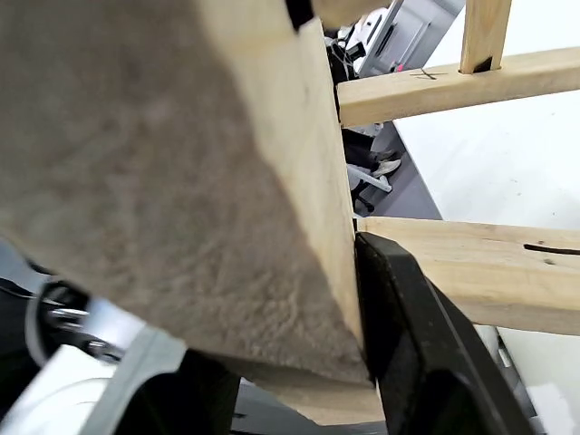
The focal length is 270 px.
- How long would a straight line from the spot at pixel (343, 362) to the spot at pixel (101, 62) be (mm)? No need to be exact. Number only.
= 67
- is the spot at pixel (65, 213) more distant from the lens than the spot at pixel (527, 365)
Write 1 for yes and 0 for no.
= 0
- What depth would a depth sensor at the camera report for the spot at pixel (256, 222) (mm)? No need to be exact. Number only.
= 45
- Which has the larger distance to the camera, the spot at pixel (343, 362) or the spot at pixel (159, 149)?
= spot at pixel (343, 362)
